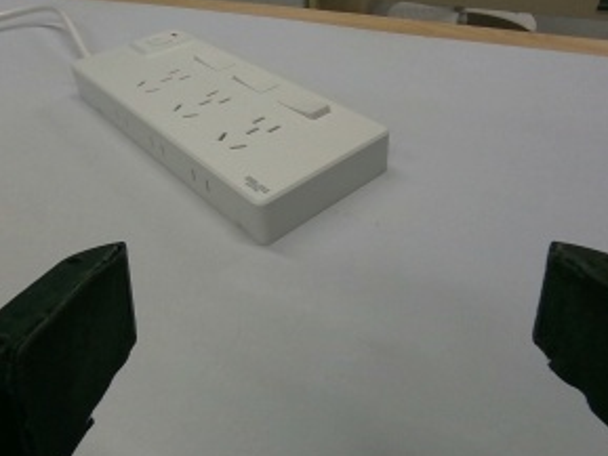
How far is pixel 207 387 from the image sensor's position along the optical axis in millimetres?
157

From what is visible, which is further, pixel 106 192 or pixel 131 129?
pixel 131 129

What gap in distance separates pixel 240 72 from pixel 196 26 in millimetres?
173

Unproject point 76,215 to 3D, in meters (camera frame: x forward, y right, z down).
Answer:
(0.226, -0.114, -0.006)

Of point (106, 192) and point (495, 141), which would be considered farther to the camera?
point (495, 141)

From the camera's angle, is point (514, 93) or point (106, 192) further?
point (514, 93)

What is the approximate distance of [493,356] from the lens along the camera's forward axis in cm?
16.3

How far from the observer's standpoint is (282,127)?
0.771ft

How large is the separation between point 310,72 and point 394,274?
0.202 m

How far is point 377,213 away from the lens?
0.724ft

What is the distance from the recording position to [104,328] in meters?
0.080

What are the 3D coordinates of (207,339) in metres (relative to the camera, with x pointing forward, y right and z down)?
(0.171, -0.037, 0.042)

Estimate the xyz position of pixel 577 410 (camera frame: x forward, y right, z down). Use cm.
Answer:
(14.8, 8.8, 5.9)

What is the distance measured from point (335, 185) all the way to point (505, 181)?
0.089 meters

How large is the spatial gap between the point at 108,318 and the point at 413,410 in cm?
10.7

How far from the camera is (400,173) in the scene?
244 mm

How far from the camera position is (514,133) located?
0.269m

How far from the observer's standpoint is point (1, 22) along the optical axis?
0.455m

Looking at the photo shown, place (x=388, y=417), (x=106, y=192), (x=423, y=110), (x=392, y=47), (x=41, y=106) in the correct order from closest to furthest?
(x=388, y=417), (x=106, y=192), (x=423, y=110), (x=41, y=106), (x=392, y=47)

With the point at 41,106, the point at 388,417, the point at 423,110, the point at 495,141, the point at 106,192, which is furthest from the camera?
the point at 41,106

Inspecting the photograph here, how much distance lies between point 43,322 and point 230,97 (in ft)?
0.709

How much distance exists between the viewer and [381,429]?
14.5 cm

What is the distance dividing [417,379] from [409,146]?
0.147 m
